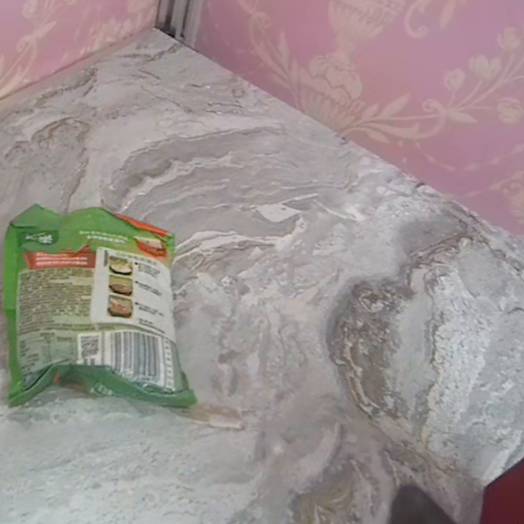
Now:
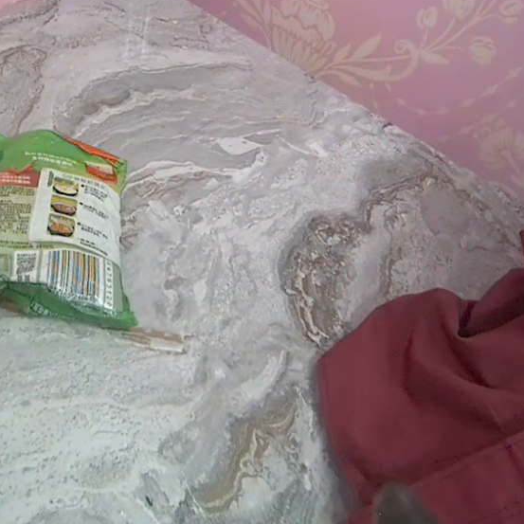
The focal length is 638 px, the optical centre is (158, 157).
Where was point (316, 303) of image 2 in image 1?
[365, 373]
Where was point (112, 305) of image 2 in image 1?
[173, 385]
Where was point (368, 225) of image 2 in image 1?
[409, 290]
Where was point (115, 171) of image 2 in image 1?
[164, 246]
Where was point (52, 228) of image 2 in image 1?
[112, 310]
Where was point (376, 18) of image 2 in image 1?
[403, 79]
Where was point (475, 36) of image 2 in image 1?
[502, 97]
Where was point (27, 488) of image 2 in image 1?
out of view
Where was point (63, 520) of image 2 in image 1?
out of view
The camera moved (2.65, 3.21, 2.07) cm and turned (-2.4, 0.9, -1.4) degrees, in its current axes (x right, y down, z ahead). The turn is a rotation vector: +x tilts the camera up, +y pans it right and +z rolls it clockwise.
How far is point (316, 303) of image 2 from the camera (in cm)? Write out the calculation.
Same point in image 1: (365, 373)
Lens distortion: small, but non-square pixels can throw off triangulation
Depth ~ 41.4 cm
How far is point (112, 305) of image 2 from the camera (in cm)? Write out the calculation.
Same point in image 1: (173, 385)
Lens distortion: small, but non-square pixels can throw off triangulation
Depth ~ 36.8 cm
